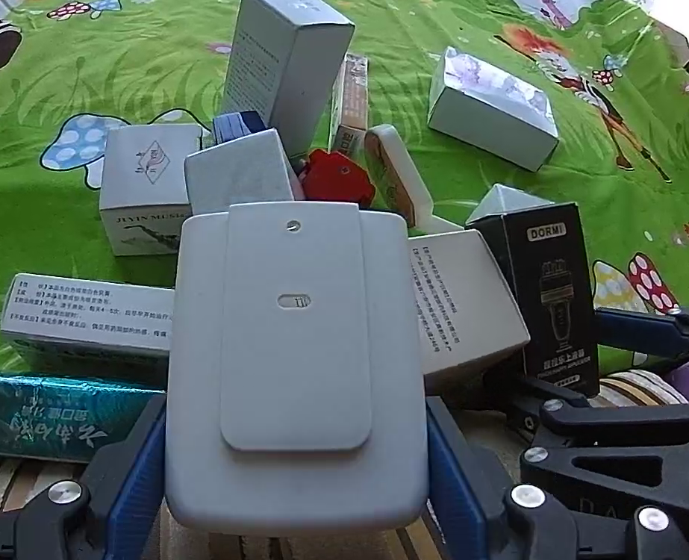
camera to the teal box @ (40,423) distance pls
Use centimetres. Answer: I'd say 11.4 centimetres.
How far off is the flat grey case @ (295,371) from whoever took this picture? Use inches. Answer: Somewhere near 3.9 inches.
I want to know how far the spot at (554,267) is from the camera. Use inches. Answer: 6.7 inches.
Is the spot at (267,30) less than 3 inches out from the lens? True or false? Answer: false
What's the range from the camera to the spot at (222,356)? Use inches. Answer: The camera is 4.0 inches from the spot at (222,356).
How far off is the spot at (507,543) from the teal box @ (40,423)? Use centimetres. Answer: About 13.0 centimetres.
